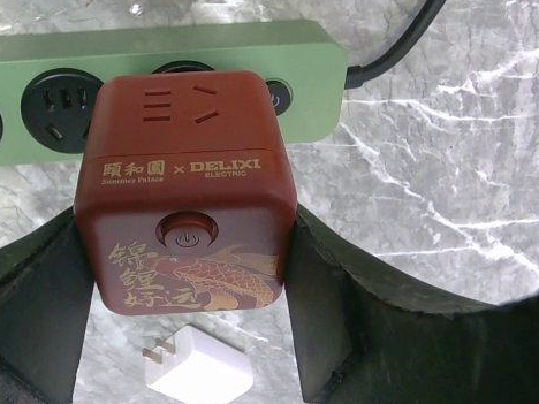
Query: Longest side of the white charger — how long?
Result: ~0.071m
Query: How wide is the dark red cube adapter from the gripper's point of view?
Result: ~0.055m
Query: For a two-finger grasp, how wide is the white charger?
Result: ~0.049m
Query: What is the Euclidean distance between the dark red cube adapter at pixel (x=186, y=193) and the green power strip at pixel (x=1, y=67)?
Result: ~0.098m
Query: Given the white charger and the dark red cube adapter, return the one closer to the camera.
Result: the dark red cube adapter
